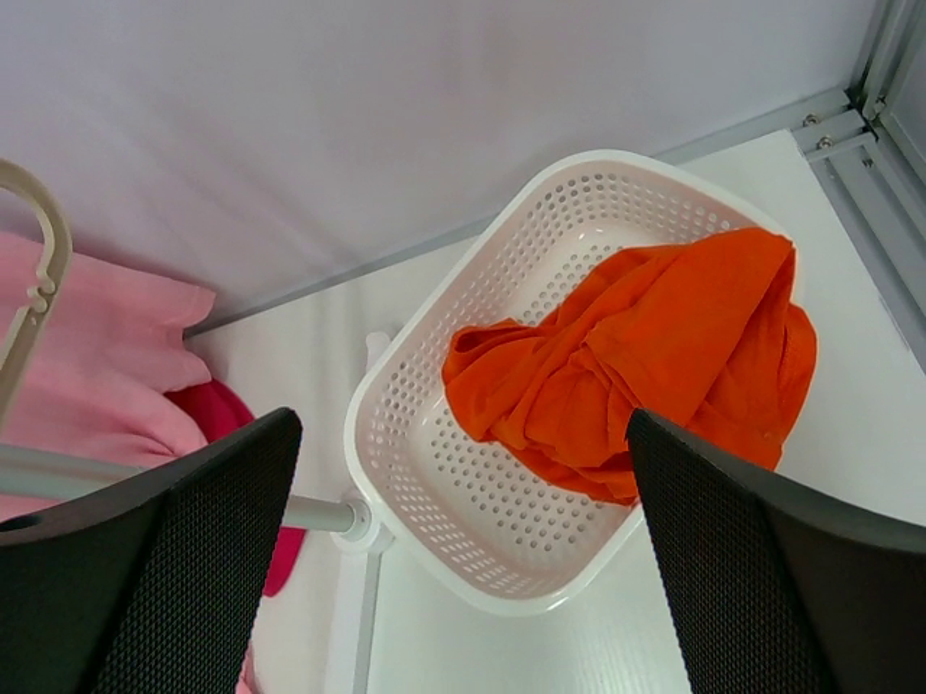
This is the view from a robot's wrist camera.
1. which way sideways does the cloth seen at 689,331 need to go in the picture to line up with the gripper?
Left.
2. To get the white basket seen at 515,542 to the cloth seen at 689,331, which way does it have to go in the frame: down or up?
Up.
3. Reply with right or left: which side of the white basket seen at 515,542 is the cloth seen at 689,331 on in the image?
Right.
